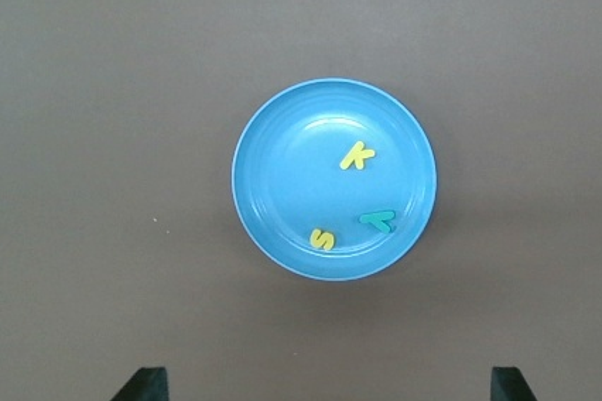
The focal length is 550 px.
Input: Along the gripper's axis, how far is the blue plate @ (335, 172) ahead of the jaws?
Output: 385mm.
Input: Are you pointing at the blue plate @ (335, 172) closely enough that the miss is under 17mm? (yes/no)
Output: No.
